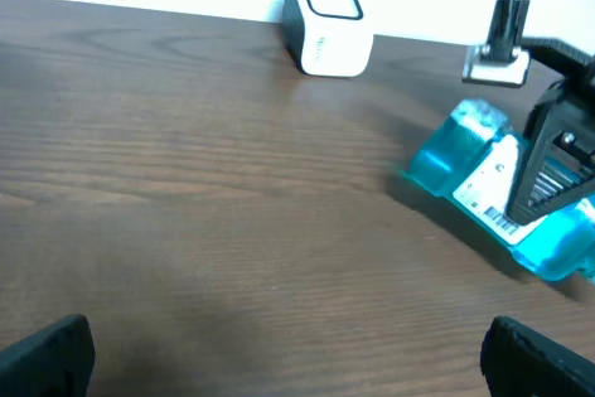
To be level with the blue mouthwash bottle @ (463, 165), the gripper must still advance 198 millimetres.
To center on the blue mouthwash bottle, the arm must translate right.
